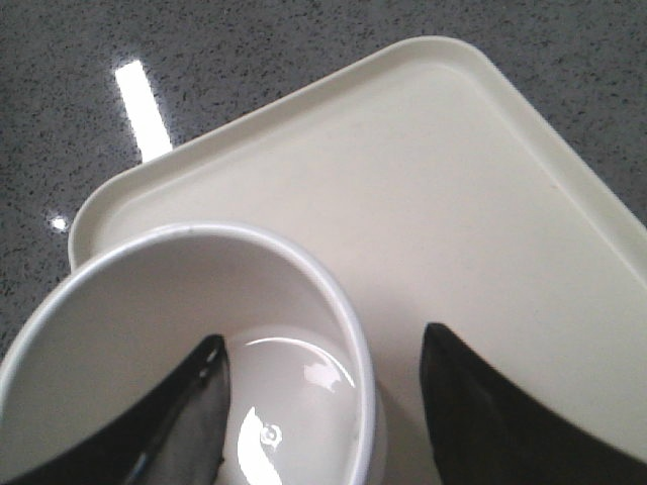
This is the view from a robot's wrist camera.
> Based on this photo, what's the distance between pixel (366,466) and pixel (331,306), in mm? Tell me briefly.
A string stretched from pixel (366,466) to pixel (331,306) would measure 35 millimetres.
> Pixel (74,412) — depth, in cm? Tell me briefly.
Seen from the camera, pixel (74,412) lies at a depth of 13.6 centimetres.
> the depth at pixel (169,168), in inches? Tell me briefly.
The distance from the camera to pixel (169,168) is 10.2 inches.
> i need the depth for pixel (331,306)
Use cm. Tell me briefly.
Pixel (331,306) lies at roughly 11.8 centimetres from the camera.
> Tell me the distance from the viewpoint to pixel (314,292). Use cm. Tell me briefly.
The camera is separated from pixel (314,292) by 13.0 centimetres.
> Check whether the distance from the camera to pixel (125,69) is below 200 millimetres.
no
